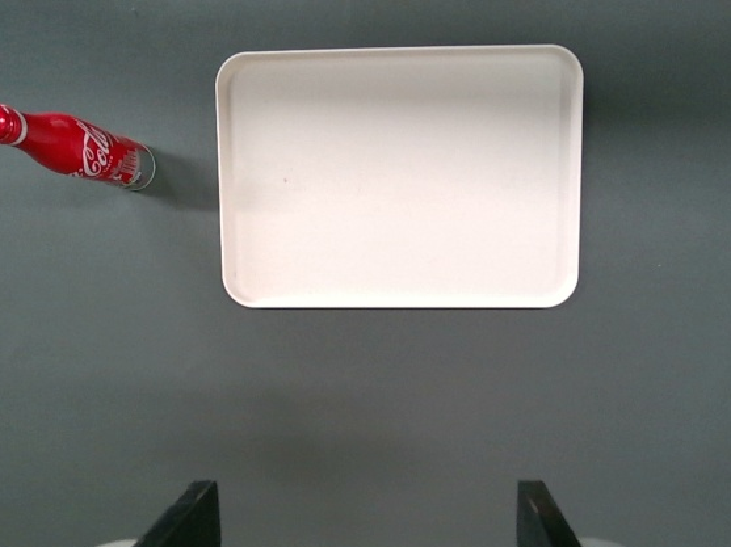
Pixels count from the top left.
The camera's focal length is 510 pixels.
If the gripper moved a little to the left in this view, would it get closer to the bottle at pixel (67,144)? Yes.
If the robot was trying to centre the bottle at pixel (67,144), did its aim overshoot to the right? Yes.
